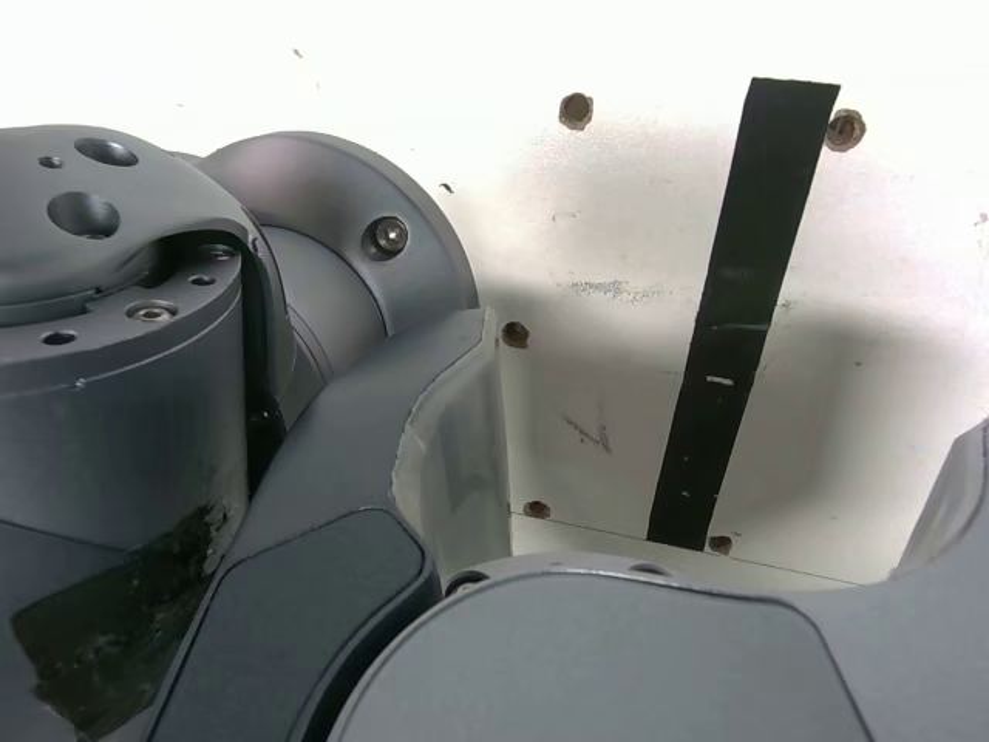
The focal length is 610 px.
The length of the thin black strip is what? I need it in millimetres. 149 millimetres
Say the depth of the thin black strip. I need it in millimetres. 168 millimetres
What's the grasp width for the thin black strip? I need it in millimetres. 20 millimetres
